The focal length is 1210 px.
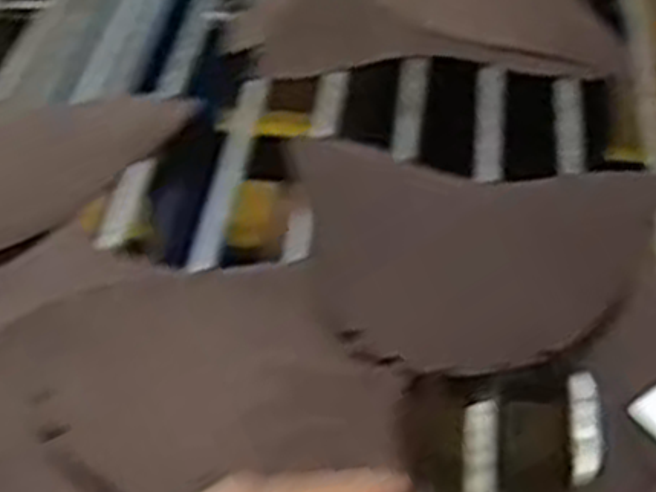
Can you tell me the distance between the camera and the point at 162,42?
0.97 metres

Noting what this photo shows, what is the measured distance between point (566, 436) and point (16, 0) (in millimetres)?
600

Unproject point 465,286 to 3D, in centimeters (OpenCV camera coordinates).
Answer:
(8.1, 2.4, 70.4)

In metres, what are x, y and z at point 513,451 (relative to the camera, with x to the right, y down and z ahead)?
(0.097, 0.108, 0.625)

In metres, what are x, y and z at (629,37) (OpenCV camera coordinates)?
(0.238, -0.164, 0.961)

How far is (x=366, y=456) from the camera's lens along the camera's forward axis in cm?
61.7

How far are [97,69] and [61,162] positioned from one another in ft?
0.60

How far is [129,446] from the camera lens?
0.62 m

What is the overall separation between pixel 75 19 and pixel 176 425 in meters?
0.46

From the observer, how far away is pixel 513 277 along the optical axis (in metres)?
0.71

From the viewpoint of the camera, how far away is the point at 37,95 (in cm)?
90.2

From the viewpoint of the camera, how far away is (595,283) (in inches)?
27.96

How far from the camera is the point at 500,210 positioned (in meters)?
0.76

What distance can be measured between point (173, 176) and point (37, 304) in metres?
0.15

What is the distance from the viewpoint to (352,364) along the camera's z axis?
66.3 cm

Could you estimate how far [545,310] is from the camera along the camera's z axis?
69.0 cm
